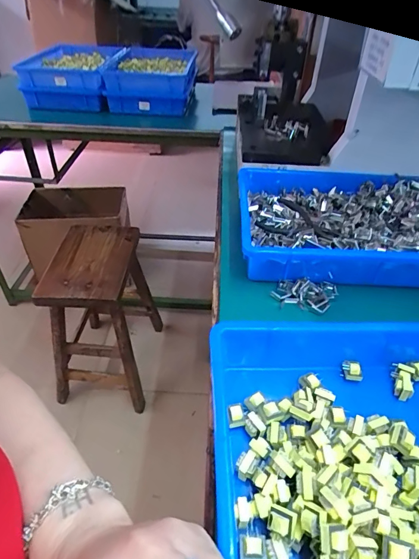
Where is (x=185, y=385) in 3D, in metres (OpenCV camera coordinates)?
(-0.077, 0.346, 1.220)

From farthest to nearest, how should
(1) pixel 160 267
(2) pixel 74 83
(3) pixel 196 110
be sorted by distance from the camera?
(1) pixel 160 267
(3) pixel 196 110
(2) pixel 74 83

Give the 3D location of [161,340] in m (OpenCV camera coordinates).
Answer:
(-0.173, 0.221, 1.344)

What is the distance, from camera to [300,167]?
0.64m

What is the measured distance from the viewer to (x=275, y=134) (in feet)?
2.23

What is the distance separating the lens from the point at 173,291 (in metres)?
1.55

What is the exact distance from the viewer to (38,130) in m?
0.98

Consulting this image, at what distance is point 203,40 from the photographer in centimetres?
211.7

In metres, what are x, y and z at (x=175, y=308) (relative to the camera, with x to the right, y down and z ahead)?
(-0.131, 0.115, 1.451)

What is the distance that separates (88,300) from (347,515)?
0.76 m

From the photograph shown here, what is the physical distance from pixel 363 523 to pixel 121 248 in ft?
2.91

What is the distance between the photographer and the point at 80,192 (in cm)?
150.6

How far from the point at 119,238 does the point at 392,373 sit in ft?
2.69

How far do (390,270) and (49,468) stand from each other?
447 mm

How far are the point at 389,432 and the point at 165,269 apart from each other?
1318 mm

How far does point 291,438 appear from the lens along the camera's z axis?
0.34 m

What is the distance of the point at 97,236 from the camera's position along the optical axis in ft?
3.48

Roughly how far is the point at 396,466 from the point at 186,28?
109.59 inches

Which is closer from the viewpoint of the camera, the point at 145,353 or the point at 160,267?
the point at 145,353

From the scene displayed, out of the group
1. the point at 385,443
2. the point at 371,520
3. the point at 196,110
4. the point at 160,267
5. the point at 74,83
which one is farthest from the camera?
the point at 160,267

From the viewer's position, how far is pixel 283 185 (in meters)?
0.67

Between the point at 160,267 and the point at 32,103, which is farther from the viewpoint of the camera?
the point at 160,267

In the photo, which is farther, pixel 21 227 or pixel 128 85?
pixel 21 227
